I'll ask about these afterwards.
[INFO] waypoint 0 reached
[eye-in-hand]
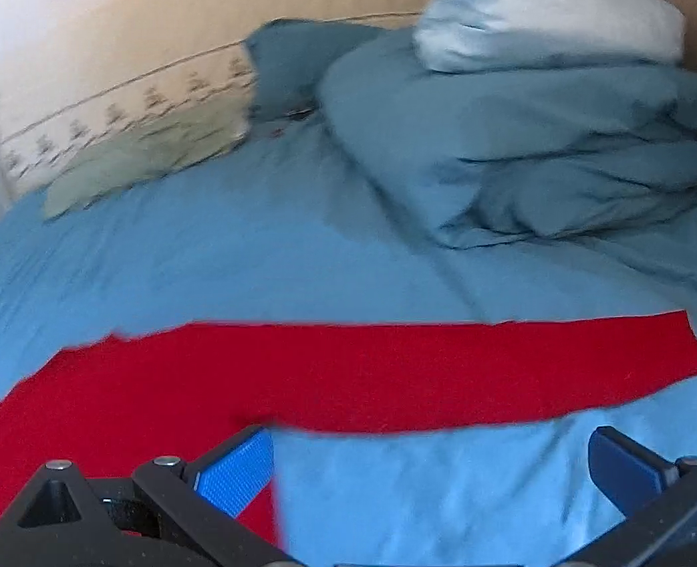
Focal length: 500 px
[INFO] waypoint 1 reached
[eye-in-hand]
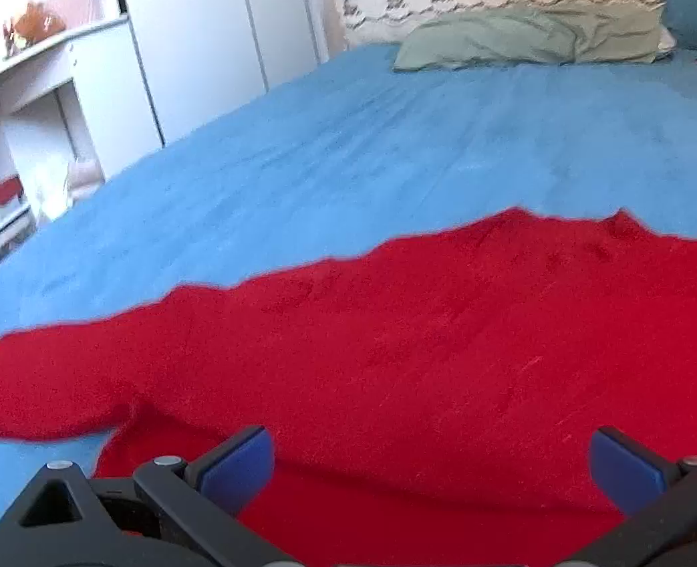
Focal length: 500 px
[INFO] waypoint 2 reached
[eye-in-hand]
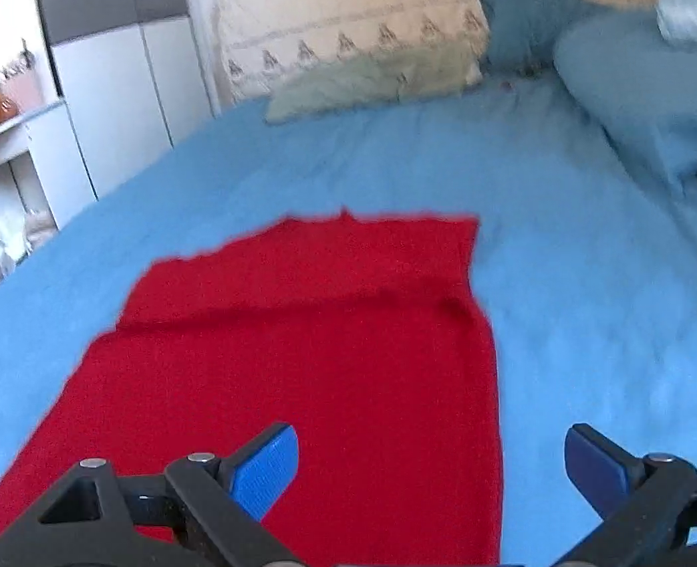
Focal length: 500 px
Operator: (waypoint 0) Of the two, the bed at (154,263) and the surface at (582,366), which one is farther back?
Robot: the bed at (154,263)
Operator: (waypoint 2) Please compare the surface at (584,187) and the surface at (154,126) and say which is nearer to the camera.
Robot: the surface at (584,187)
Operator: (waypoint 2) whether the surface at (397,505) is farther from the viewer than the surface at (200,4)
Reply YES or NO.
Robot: NO
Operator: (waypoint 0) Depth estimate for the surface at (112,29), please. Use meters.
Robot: around 1.424 m
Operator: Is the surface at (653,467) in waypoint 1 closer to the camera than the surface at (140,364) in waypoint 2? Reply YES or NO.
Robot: YES
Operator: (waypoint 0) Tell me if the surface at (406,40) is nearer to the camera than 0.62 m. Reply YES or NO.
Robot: NO
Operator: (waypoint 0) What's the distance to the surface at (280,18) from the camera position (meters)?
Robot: around 1.469 m
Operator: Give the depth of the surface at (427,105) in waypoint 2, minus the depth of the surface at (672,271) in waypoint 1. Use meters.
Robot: 0.973 m
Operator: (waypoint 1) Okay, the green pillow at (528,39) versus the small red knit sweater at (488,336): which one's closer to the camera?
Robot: the small red knit sweater
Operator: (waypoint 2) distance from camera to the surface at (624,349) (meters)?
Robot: around 0.318 m
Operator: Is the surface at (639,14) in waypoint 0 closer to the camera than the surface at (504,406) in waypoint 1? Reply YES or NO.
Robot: NO
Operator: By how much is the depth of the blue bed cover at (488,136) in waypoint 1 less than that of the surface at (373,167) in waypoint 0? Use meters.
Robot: 0.226 m
